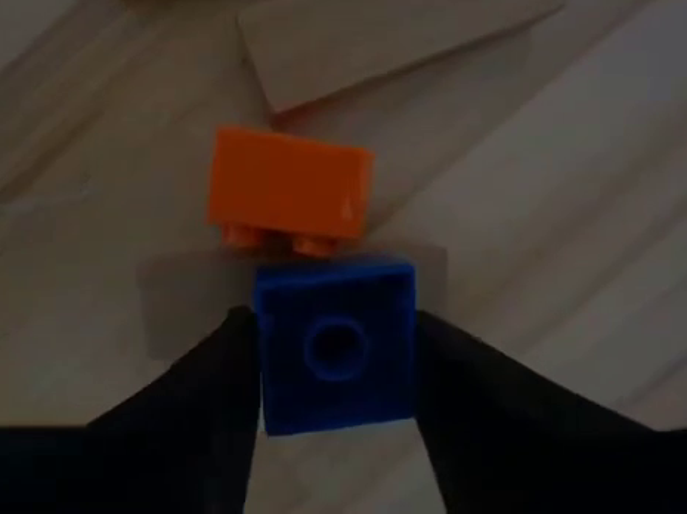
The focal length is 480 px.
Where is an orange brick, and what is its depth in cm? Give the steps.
Position in the image: (288, 189)
Endpoints: (210, 184), (366, 205)
Span in pixels = √((366 - 210)² + (205 - 184)²) = 157 px
True span ≈ 3.1 cm
Depth = focal length · true span / span in pixels = 480 · 3.1 / 157 = 9.5 cm
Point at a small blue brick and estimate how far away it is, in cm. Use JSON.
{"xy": [334, 344], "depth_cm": 9.8}
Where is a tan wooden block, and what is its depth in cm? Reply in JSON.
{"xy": [389, 36], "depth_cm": 10.7}
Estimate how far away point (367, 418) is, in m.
0.099
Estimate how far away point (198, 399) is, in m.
0.065
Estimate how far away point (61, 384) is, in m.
0.127
